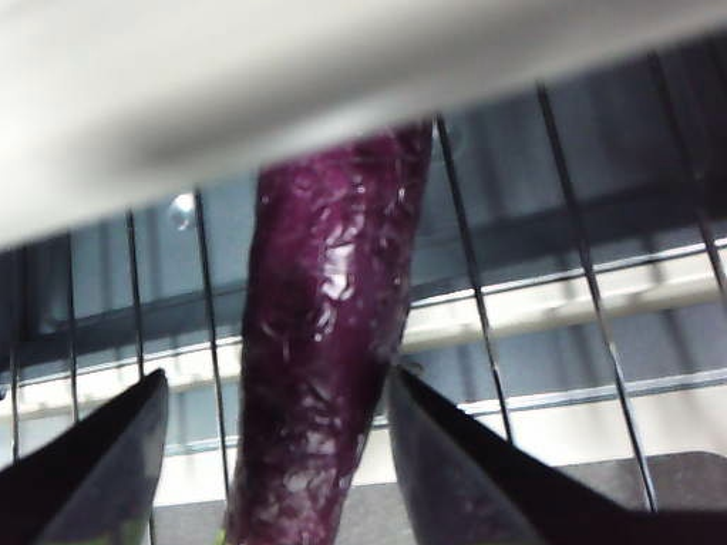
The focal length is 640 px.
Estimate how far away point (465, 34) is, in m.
0.074
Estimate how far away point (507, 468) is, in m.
0.092
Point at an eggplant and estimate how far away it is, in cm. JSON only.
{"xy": [339, 208], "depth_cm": 11.2}
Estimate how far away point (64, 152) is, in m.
0.090
